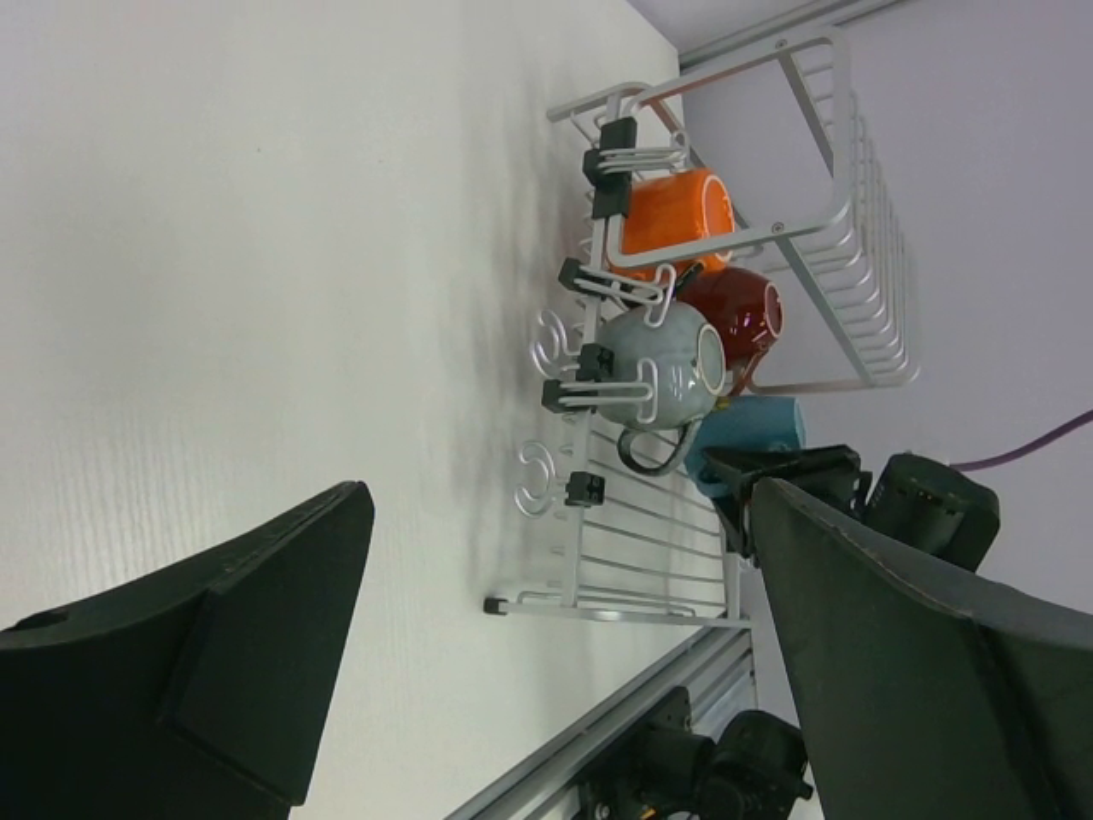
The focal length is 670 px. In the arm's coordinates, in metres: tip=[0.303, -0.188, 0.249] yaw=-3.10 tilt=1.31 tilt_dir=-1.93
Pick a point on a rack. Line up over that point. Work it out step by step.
Rack: pixel (856, 222)
Going straight down, the gripper lands at: (114, 526)
Gap right in the picture ≈ 0.316 m
Gap up in the picture ≈ 0.203 m
Picture right, in the arm's axes = (cos(yaw), sin(yaw)) = (cos(-3.10), sin(-3.10)) = (-0.999, -0.042)
Picture up, in the arm's axes = (-sin(yaw), cos(yaw)) = (0.042, -0.999)
Move = gap right × picture right + gap up × picture up = 0.316 × (-0.999, -0.042) + 0.203 × (0.042, -0.999) = (-0.307, -0.216) m
New position = tip + move = (0.303, -0.188) + (-0.307, -0.216) = (-0.004, -0.404) m
Length of the move = √((-0.307)² + (-0.216)²) = 0.375 m
Lined up before moving (within 0.02 m)? 0.375 ≥ 0.02, so no
